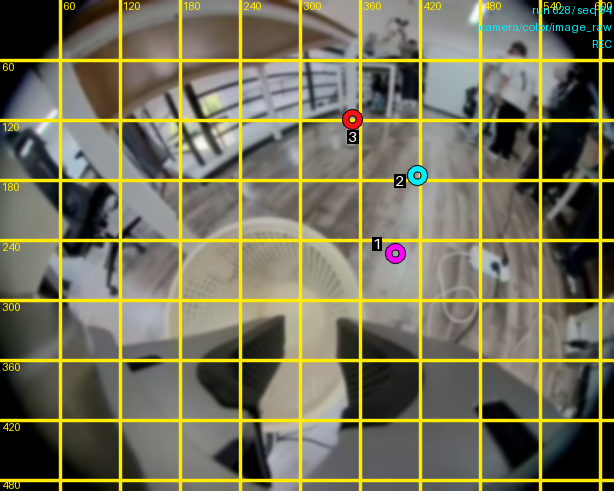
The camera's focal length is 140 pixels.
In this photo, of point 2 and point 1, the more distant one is point 2.
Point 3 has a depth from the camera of 741 mm.
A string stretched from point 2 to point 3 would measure 553 mm.
